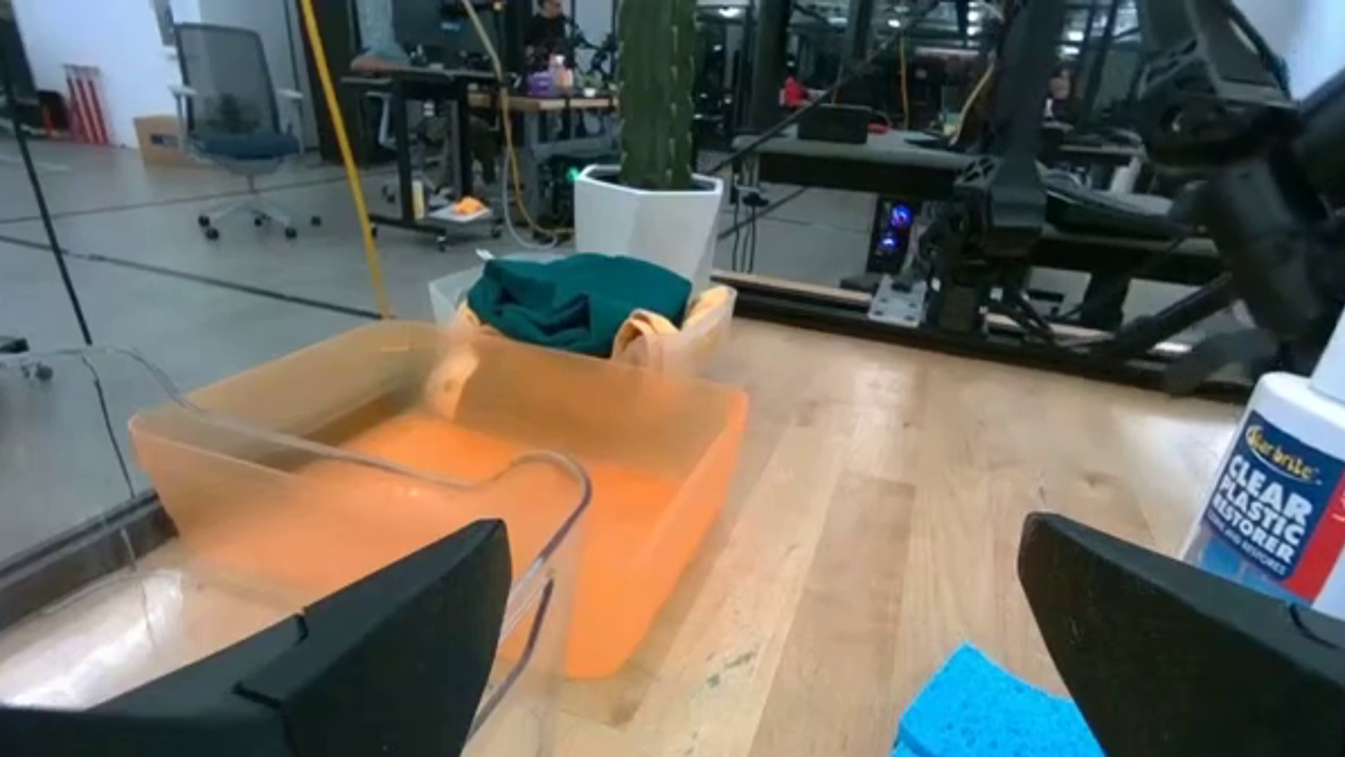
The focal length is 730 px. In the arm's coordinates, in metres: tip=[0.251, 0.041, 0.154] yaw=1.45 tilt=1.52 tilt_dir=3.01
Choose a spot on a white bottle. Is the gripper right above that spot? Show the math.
White bottle: at (1319, 483)
Where the gripper would land: below the image
Offset right in the image ~ 0.193 m
Offset up in the image ~ 0.110 m
Image right, in the arm's axes = (cos(yaw), sin(yaw)) = (cos(1.45), sin(1.45)) = (0.121, 0.993)
Image up, in the arm's axes = (-sin(yaw), cos(yaw)) = (-0.993, 0.121)
Move = offset right * image right + offset up * image up = 0.193 * (0.121, 0.993) + 0.110 * (-0.993, 0.121) = (-0.086, 0.205) m
New position = tip + move = (0.251, 0.041) + (-0.086, 0.205) = (0.165, 0.246) m
Length of the move = sqrt((-0.086)**2 + 0.205**2) = 0.222 m
Lined up (within 0.02 m)? 0.222 >= 0.02, so no
